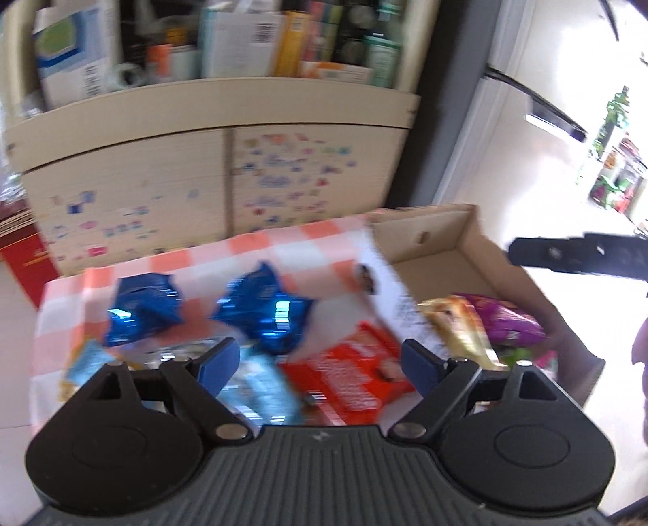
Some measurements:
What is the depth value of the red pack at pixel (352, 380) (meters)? 0.242
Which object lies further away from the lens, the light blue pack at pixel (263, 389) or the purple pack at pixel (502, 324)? purple pack
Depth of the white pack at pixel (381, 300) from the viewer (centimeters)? 31.7
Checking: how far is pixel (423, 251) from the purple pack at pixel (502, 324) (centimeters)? 15.7
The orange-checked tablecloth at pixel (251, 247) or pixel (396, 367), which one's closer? pixel (396, 367)
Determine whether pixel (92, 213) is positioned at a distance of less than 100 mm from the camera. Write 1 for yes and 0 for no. 0
